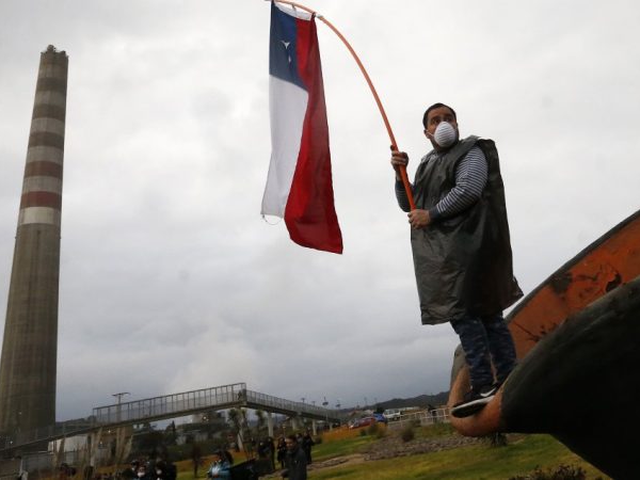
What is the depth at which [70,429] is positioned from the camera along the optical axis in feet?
128

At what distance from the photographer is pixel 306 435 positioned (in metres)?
22.8

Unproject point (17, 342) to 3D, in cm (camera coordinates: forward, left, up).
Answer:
(4426, 2456, -836)

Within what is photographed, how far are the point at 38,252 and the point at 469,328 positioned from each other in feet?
162

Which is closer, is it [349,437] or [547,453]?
[547,453]

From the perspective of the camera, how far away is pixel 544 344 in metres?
2.24

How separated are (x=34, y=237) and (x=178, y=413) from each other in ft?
67.7

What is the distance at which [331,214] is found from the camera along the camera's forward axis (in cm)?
442

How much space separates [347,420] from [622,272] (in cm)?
6494

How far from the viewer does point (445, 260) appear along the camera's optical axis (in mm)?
2954

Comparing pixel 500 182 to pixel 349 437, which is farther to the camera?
pixel 349 437

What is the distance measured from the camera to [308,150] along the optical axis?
4464 mm

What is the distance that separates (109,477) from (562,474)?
15115mm

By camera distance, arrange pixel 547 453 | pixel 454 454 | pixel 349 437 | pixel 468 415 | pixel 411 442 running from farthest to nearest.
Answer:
pixel 349 437, pixel 411 442, pixel 454 454, pixel 547 453, pixel 468 415

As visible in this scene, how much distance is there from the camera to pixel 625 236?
3.50m

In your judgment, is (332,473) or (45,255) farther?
(45,255)

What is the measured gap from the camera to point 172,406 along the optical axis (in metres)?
37.9

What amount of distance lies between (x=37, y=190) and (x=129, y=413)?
71.0ft

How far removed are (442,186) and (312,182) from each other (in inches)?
55.5

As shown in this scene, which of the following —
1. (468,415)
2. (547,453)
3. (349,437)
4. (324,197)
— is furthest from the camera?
(349,437)

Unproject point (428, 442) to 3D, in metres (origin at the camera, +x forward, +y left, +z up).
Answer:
(20.81, -4.10, -7.66)

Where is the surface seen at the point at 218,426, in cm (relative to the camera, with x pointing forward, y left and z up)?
(5593, 1042, -1903)

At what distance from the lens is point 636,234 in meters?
3.45
